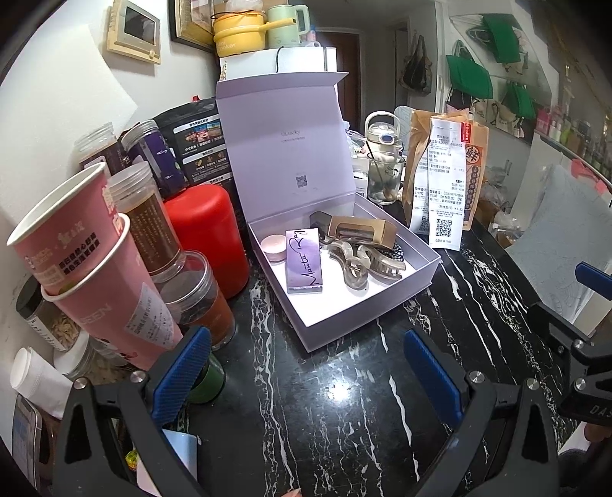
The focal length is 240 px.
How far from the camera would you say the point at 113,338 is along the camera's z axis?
11.6 cm

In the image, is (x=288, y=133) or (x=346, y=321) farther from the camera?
(x=288, y=133)

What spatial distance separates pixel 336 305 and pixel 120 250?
27.0 cm

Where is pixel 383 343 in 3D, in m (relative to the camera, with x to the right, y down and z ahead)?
(0.100, 0.107, 0.273)

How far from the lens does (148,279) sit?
146 mm

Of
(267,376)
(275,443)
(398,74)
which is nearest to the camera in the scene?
(275,443)

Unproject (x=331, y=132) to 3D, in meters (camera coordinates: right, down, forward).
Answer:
(0.048, -0.232, 0.385)

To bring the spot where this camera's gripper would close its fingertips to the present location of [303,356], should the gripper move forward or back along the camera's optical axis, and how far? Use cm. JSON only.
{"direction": "forward", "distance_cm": 13.8}

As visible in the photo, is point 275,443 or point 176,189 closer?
point 275,443

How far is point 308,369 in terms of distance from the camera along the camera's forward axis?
25.5 cm

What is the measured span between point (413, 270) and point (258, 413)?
0.309 m

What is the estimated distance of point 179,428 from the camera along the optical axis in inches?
7.59

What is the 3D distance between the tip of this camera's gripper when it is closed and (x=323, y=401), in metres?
0.156

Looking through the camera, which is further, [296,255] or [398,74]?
[398,74]

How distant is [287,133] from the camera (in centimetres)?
35.7

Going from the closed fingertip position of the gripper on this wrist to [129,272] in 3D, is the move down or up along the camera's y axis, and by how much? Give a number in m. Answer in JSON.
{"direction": "up", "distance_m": 0.026}

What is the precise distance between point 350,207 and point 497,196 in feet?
5.870

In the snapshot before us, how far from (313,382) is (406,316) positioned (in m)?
0.156

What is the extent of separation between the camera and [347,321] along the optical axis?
0.267 m

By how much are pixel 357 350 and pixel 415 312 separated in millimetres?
105

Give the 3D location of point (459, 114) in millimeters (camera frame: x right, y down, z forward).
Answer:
(289, -269, 305)

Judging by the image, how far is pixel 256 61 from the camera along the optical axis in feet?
2.321

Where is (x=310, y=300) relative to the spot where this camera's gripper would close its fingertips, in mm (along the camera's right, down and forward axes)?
(8, 24, 198)

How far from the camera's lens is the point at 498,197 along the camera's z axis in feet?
4.506

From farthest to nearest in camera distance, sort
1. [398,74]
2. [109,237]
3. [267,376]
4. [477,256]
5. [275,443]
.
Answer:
[398,74], [477,256], [267,376], [275,443], [109,237]

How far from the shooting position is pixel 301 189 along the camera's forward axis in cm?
39.8

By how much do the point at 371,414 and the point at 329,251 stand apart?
267 millimetres
